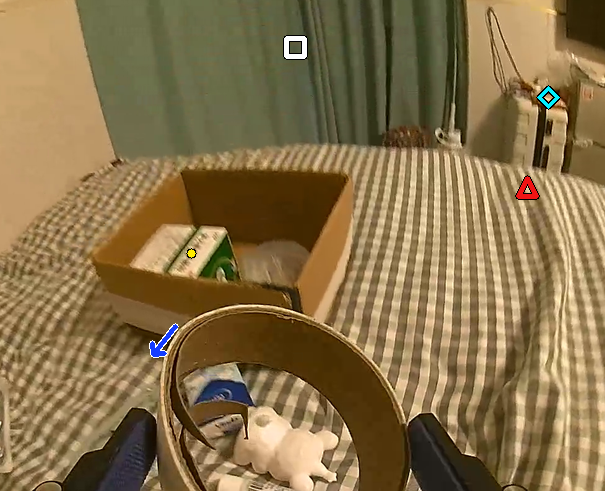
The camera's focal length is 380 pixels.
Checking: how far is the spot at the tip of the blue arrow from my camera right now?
35.1 centimeters

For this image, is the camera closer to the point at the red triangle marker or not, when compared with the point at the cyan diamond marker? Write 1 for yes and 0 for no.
1

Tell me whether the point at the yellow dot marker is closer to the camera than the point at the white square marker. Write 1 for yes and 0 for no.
1

